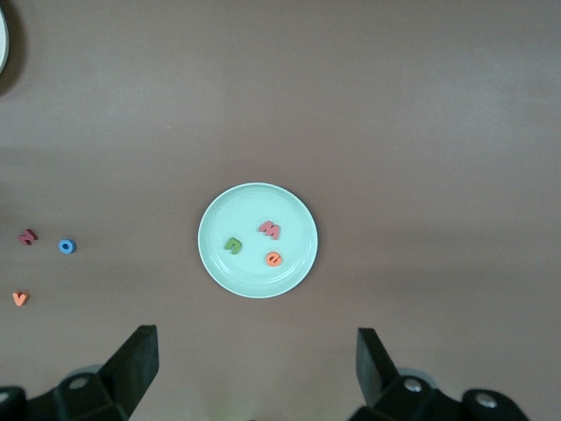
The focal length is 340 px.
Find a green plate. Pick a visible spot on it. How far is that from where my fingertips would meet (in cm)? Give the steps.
Where the fingertips would meet: at (260, 335), depth ≈ 16.4 cm
Green plate: at (210, 253), depth ≈ 58.0 cm
Ahead = object depth - fingertip depth = 58.0 - 16.4 = 41.6 cm
Right of the fingertips ≈ -11.2 cm
Down from the fingertips ≈ 1.2 cm
Distance = √(ahead² + right² + down²) = √(41.6² + (-11.2)² + 1.2²) = 43.1 cm
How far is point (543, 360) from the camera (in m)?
0.612
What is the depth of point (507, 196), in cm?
56.3
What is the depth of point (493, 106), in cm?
53.9
